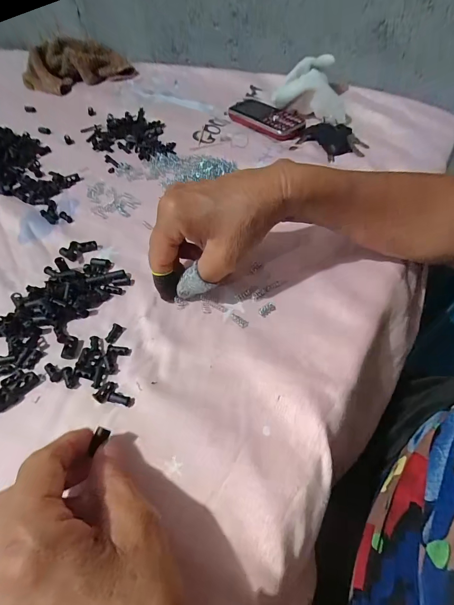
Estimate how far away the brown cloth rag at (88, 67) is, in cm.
61.6
